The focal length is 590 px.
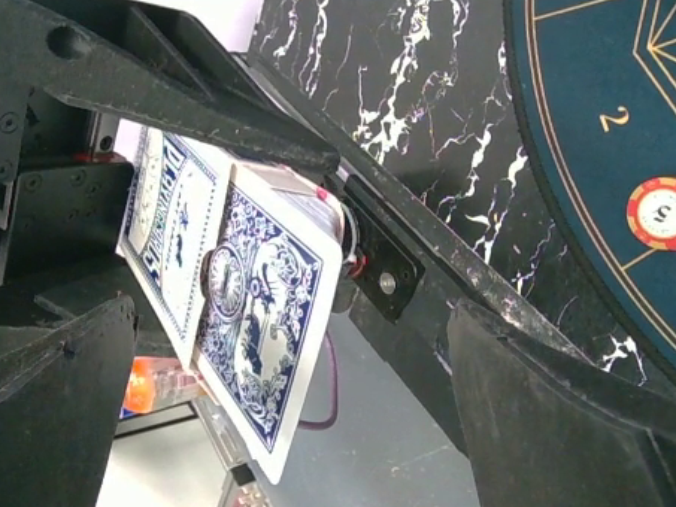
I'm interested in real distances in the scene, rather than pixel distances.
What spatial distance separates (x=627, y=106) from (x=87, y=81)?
31.3 cm

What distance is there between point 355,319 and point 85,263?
40.9 centimetres

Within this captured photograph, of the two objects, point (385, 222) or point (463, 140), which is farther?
point (385, 222)

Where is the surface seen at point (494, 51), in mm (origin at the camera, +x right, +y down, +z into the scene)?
(110, -144, 418)

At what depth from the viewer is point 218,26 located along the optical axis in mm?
690

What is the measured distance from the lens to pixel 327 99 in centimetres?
57.9

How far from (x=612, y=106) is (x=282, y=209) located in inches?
11.52

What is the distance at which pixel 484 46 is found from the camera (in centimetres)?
42.4

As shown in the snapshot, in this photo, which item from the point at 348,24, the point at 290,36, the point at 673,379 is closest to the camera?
the point at 673,379

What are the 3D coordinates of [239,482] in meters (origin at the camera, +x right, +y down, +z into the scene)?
(-0.145, 0.334, 0.854)

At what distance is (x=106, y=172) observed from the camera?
201mm

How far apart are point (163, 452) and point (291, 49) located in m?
2.26

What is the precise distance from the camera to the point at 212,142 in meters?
0.16

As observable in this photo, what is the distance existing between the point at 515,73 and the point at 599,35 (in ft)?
0.20

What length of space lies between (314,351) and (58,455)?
5.4 cm

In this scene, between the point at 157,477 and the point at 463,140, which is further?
the point at 157,477

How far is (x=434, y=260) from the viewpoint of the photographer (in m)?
0.50

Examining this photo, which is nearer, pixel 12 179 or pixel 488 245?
pixel 12 179

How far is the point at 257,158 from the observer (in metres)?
0.16

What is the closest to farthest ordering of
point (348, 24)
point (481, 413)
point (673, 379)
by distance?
point (481, 413), point (673, 379), point (348, 24)

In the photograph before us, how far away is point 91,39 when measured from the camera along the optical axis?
0.14m

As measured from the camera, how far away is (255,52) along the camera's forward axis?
675 millimetres

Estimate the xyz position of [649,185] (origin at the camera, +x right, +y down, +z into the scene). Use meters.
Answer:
(0.173, -0.038, 0.336)
